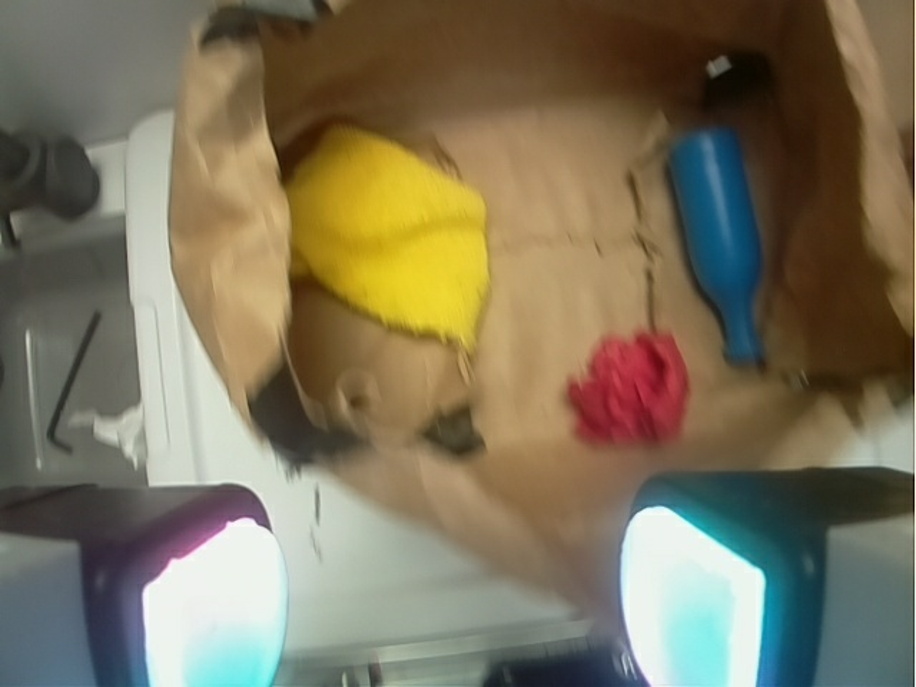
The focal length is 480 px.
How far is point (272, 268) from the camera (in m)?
0.13
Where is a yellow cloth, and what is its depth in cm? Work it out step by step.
Pixel: (390, 232)
Endpoints: (290, 181), (486, 284)
Span in the image = √((486 − 290)² + (284 − 181)²) = 221 px
Actual span ≈ 10.4 cm
Distance = focal length × actual span / span in the image = 480 × 10.4 / 221 = 22.6 cm
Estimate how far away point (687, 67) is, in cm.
21.5
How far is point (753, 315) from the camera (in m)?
0.22
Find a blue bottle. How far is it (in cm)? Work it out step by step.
Pixel: (707, 163)
Endpoints: (699, 132), (749, 364)
Span in the image = √((749 − 699)² + (364 − 132)²) = 237 px
Actual span ≈ 11.1 cm
Distance = focal length × actual span / span in the image = 480 × 11.1 / 237 = 22.5 cm
